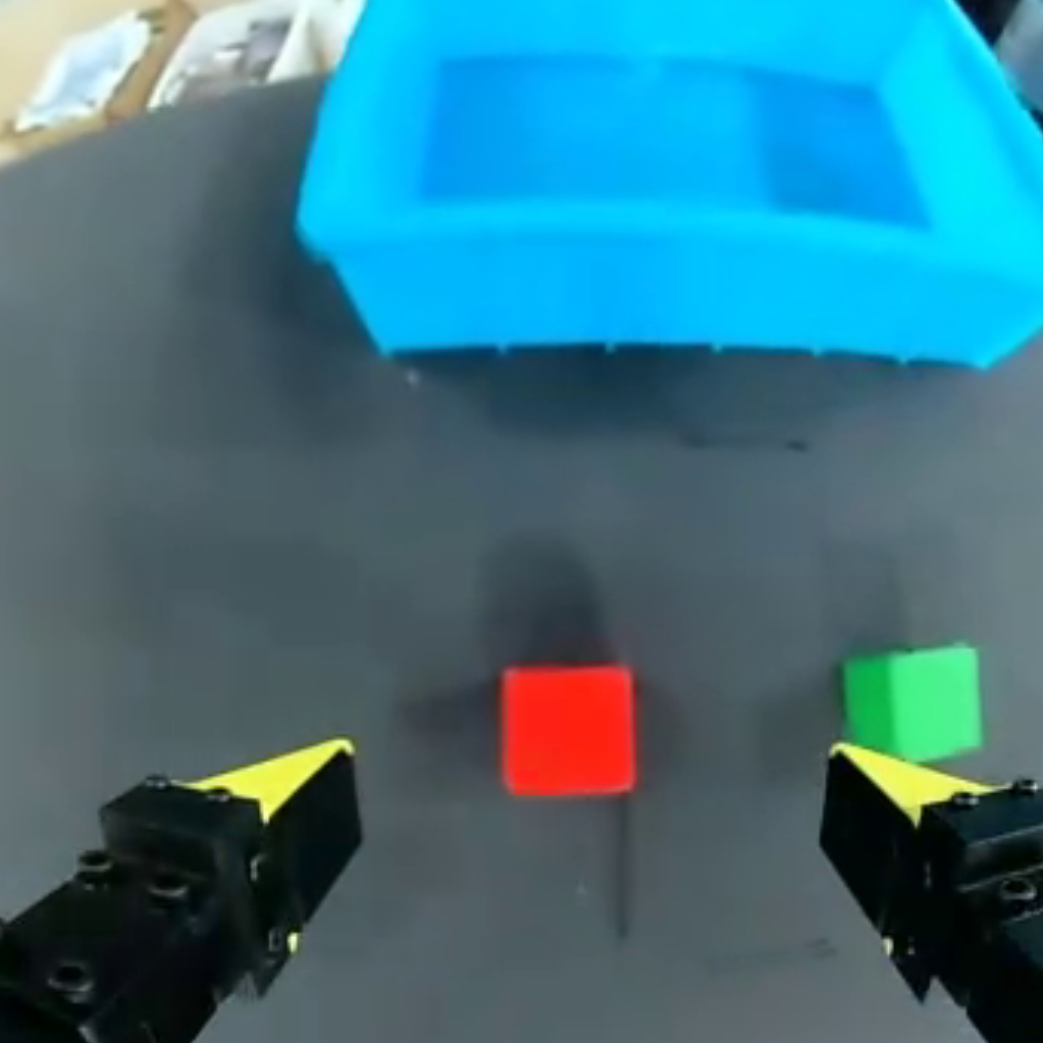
Prompt: What depth does the camera see the smooth red cube seen at (567, 714) at?
Response: 14.6 cm.

Prompt: What depth does the camera see the green cube seen at (913, 701) at?
Response: 15.2 cm.

Prompt: What depth does the camera see the blue plastic box at?
Response: 22.0 cm.

Prompt: Give me the width of the smooth red cube seen at (567, 714), please.
Response: 3.0 cm.

